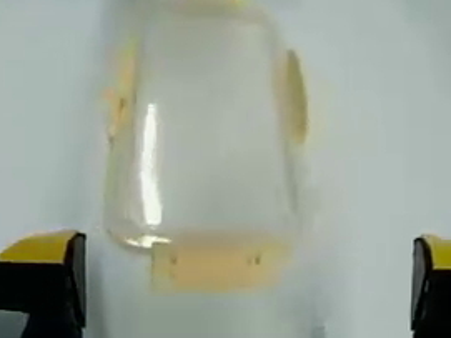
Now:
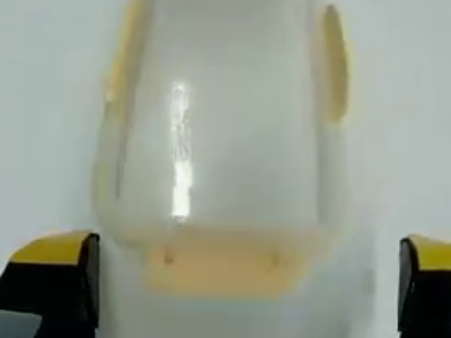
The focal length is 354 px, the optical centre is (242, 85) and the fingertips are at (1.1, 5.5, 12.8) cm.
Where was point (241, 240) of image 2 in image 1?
[227, 242]
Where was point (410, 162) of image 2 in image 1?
[367, 174]
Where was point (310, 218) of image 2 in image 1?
[284, 223]
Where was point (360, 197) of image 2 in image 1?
[326, 204]
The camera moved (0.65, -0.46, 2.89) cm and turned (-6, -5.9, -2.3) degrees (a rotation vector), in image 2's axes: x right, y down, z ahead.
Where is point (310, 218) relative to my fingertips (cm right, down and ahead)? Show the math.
Match in image 1: (284, 223)
Lens distortion: significant, but it mostly cancels in the depth
Without the rotation = (284, 223) rotated by (6, 5.9, 2.3) degrees = (315, 186)
Parallax in y = 186 − 218 = -32 px
Pixels from centre = 186 − 85 = 101 px
Depth = (focal length × move down − pixels from centre × move ahead) ÷ parallax = (354 × (-0.46) − 101 × 2.89) ÷ (-32) = (-162.84 − 291.89) ÷ (-32) = -454.73 ÷ (-32) = 14.2 cm
Right of the camera ≈ 2.9 cm
Down from the camera ≈ 5.7 cm
From the fingertips = (right, down, depth) − fingertips = (2.9, 5.7, 14.2) − (1.1, 5.5, 12.8) = (1.8, 0.2, 1.4) cm
Would closing now pinch that exact spot? maybe
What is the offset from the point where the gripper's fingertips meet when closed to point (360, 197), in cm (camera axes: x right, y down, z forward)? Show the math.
Match in image 1: (326, 204)
Lens distortion: significant, but it mostly cancels in the depth
Without the rotation = (326, 204) rotated by (6, 5.9, 2.3) degrees = (358, 171)
Parallax in y = 171 − 197 = -26 px
Pixels from centre = 171 − 85 = 86 px
Depth = (focal length × move down − pixels from centre × move ahead) ÷ parallax = (354 × (-0.46) − 86 × 2.89) ÷ (-26) = (-162.84 − 248.54) ÷ (-26) = -411.38 ÷ (-26) = 15.8 cm
Right of the camera ≈ 5.7 cm
Down from the camera ≈ 5.4 cm
From the fingertips = (right, down, depth) − fingertips = (5.7, 5.4, 15.8) − (1.1, 5.5, 12.8) = (4.6, -0.1, 3.0) cm
Would closing now pinch that exact spot? no
